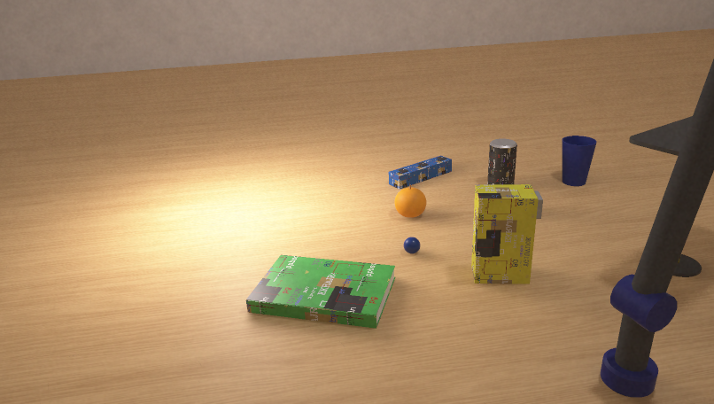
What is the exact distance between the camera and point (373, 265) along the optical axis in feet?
3.33

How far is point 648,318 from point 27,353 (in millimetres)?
917

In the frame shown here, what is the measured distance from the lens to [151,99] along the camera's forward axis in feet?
8.24

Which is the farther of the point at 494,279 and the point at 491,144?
the point at 491,144

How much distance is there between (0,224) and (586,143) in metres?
1.47

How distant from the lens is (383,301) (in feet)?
3.05

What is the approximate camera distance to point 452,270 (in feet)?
3.39

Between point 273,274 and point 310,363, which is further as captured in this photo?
point 273,274

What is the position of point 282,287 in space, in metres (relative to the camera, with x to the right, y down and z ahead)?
(-0.133, 0.152, 0.961)

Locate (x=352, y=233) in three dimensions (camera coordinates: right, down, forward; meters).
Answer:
(-0.011, 0.070, 1.194)

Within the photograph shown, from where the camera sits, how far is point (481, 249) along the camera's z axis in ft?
3.15

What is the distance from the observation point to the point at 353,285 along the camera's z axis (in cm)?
95.5

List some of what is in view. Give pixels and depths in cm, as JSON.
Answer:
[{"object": "box", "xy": [503, 233], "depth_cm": 94.2}, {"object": "book", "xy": [323, 291], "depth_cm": 94.4}, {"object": "cup", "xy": [577, 159], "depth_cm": 133.5}, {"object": "ball", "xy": [412, 244], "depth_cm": 108.0}]

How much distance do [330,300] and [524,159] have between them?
892 mm

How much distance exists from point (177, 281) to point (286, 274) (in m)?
0.22

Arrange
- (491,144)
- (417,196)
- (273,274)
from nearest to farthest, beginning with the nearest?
(273,274) → (417,196) → (491,144)

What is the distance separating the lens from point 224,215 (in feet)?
4.30

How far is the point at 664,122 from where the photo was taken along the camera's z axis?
1.82m
